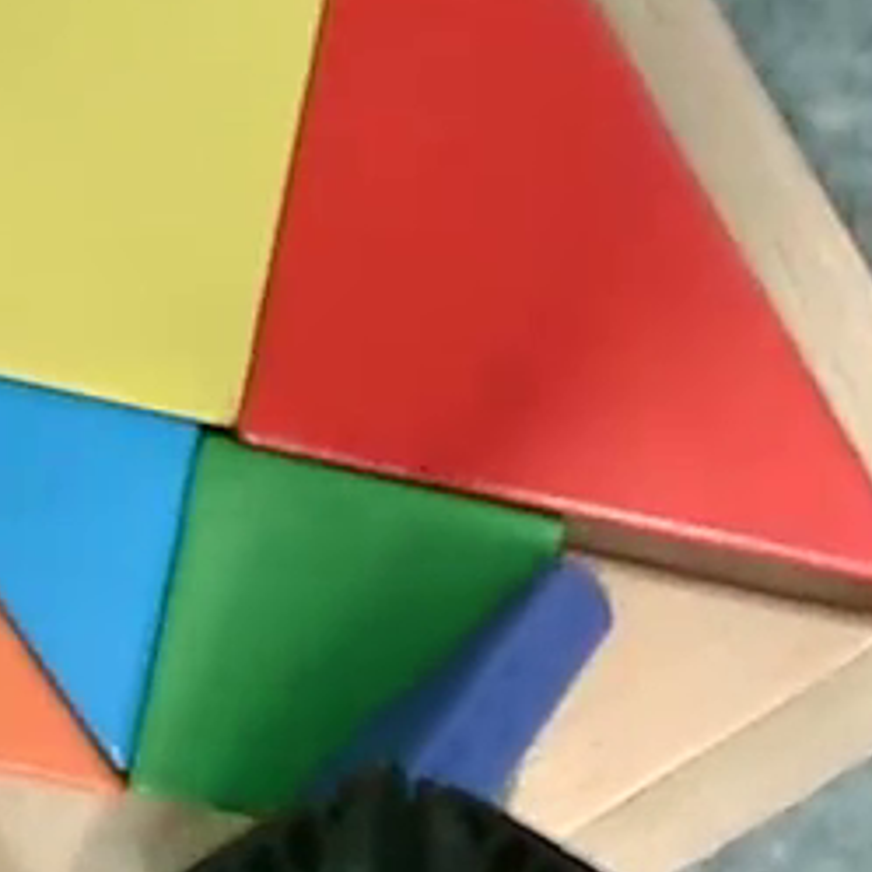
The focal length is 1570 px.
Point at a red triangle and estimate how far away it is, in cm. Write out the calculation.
Position in the image: (520, 313)
Edges: (255, 374), (667, 136)
Span in pixels = √((667 - 255)² + (374 - 136)²) = 476 px
True span ≈ 4.4 cm
Distance from the camera = focal length · true span / span in pixels = 1570 · 4.4 / 476 = 14.5 cm
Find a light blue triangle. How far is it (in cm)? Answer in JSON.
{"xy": [61, 488], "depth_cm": 14.6}
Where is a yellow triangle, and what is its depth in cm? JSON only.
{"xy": [12, 169], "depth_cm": 14.2}
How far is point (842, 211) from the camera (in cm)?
15.7
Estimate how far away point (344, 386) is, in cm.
14.6
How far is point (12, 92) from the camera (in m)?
0.141
